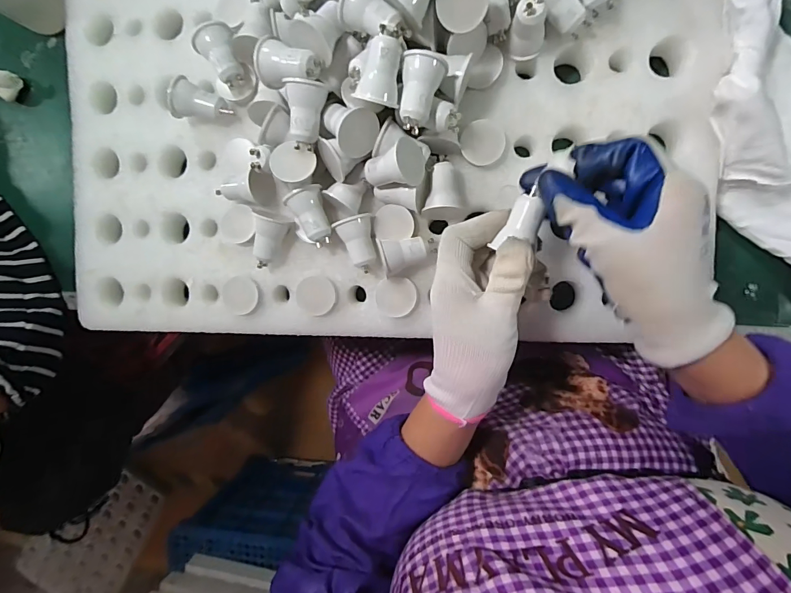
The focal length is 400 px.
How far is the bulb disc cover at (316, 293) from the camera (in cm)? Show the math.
Opposite edges: (295, 295), (337, 295)
True span ≈ 3.7 cm
Apparent span = 337 - 295 = 42 px
Distance from the camera = focal length * true span / apparent span = 400 * 3.7 / 42 = 35.2 cm
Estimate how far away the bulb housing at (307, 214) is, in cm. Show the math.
Opposite edges: (301, 187), (317, 244)
True span ≈ 5.0 cm
Apparent span = sqrt((317 - 301)^2 + (244 - 187)^2) = 59 px
Distance from the camera = focal length * true span / apparent span = 400 * 5.0 / 59 = 33.9 cm
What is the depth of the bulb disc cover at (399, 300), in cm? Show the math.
Opposite edges: (375, 297), (418, 297)
True span ≈ 3.7 cm
Apparent span = 418 - 375 = 43 px
Distance from the camera = focal length * true span / apparent span = 400 * 3.7 / 43 = 34.4 cm
